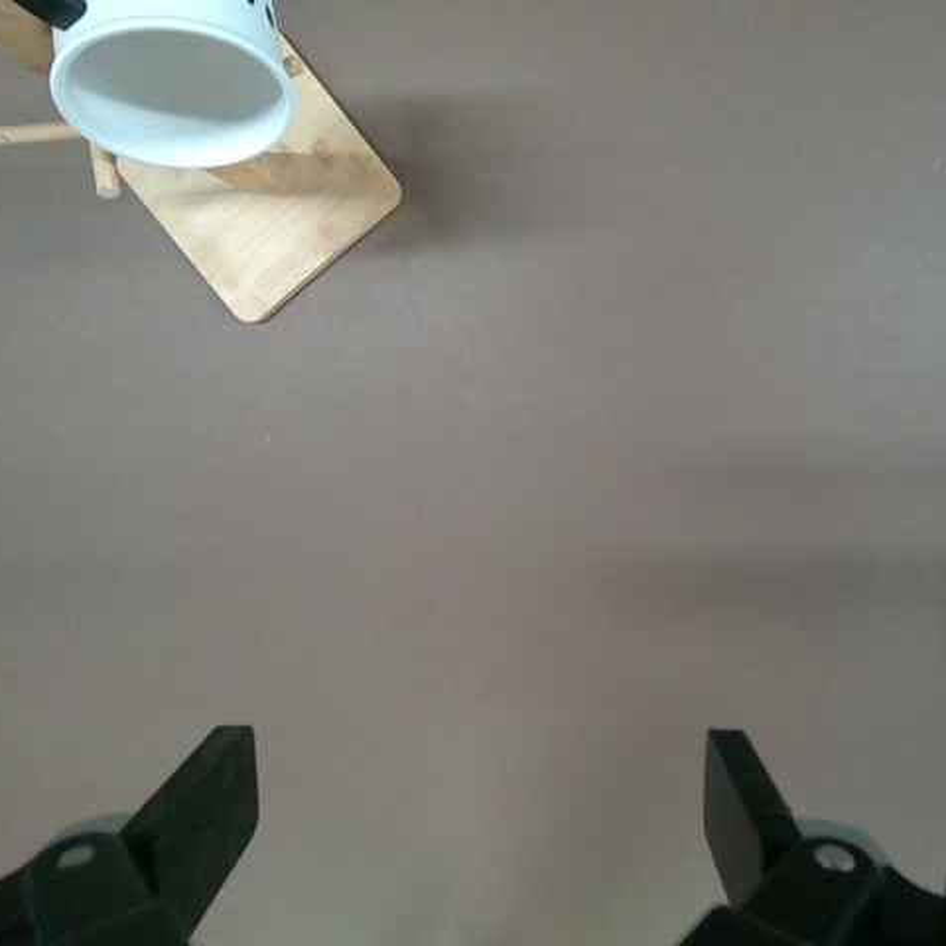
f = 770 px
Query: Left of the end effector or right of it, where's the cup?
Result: Left
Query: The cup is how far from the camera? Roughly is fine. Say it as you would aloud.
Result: Thirty-two centimetres
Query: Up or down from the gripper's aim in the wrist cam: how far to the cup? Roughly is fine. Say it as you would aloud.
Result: Up: twenty-two centimetres
